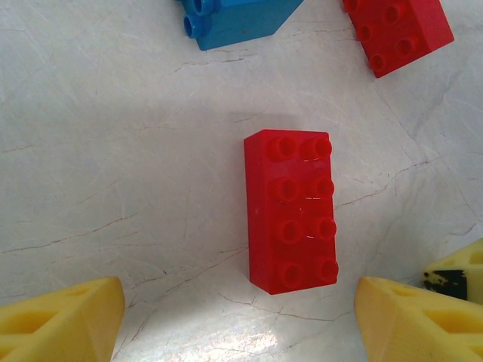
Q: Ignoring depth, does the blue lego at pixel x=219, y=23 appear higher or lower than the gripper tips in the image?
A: higher
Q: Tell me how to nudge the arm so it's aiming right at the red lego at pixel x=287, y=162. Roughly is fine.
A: right 2 centimetres and up 3 centimetres
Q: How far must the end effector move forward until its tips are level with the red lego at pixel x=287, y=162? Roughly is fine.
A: approx. 4 centimetres
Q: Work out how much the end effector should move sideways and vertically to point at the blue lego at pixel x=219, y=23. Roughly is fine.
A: left 1 centimetre and up 8 centimetres
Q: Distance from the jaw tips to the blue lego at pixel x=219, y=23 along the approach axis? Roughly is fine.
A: approx. 6 centimetres
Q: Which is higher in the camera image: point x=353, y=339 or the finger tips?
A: the finger tips
